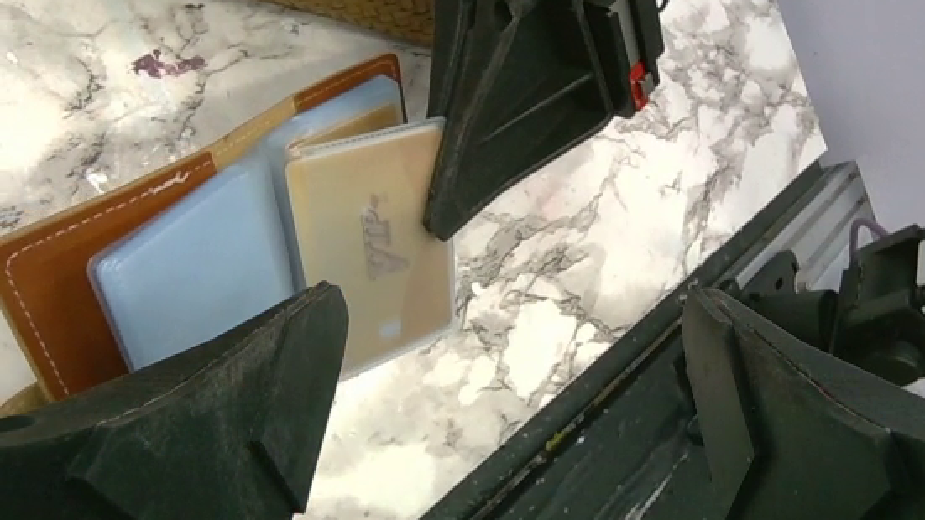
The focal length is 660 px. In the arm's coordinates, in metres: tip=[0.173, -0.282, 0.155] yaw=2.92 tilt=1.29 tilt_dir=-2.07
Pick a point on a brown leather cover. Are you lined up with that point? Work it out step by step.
Brown leather cover: pixel (57, 321)
Where the gripper would land if lowered straight down: (261, 353)
Gap right in the picture ≈ -0.075 m
Gap up in the picture ≈ -0.005 m (measured in the arm's xy plane; from this camera angle, the point appears above the landing spot)
Picture right, in the arm's axes = (cos(yaw), sin(yaw)) = (cos(2.92), sin(2.92)) = (-0.976, 0.220)
Picture up, in the arm's axes = (-sin(yaw), cos(yaw)) = (-0.220, -0.976)
Move = gap right × picture right + gap up × picture up = -0.075 × (-0.976, 0.220) + (-0.005) × (-0.220, -0.976) = (0.074, -0.012) m
New position = tip + move = (0.173, -0.282) + (0.074, -0.012) = (0.247, -0.294) m
Distance to move = √(0.074² + (-0.012)²) = 0.075 m
Lined up (within 0.02 m)? 0.075 ≥ 0.02, so no
